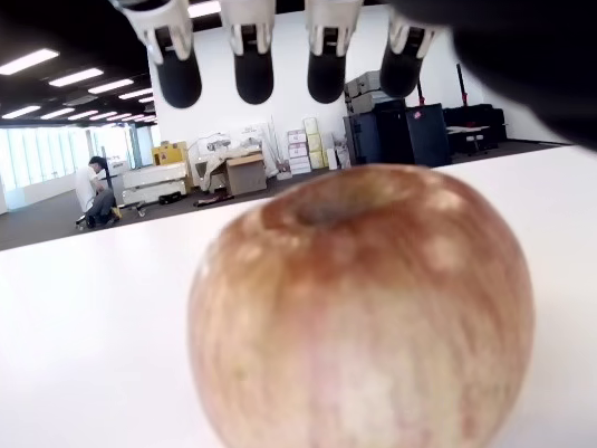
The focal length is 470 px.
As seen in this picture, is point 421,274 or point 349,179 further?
point 349,179

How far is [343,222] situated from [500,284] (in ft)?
0.099

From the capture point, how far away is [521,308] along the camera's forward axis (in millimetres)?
77

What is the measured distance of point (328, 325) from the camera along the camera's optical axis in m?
0.069

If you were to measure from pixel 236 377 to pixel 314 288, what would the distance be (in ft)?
0.068

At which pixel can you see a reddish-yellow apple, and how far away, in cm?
[362, 326], 6.8 cm

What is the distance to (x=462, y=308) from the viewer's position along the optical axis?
0.070m

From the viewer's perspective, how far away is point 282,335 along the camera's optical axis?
7.2cm

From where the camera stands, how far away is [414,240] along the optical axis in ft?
0.247

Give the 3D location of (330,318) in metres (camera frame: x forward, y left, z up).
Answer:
(0.069, -0.005, -0.014)

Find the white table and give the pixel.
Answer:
[61, 367]

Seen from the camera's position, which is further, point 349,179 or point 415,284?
point 349,179

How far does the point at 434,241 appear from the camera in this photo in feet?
0.247

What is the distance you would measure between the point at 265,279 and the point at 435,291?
2.8cm

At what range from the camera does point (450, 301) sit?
2.75 inches

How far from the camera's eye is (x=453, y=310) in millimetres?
70

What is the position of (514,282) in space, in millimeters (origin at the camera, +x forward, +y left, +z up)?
(78, -39, -11)
